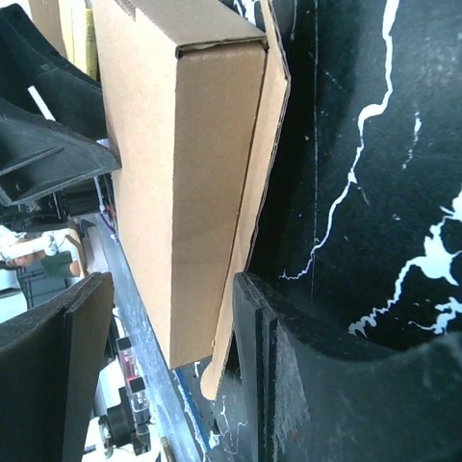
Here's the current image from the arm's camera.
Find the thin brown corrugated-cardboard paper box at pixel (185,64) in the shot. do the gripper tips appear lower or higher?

Lower.

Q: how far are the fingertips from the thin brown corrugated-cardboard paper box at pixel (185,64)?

3.1 in.

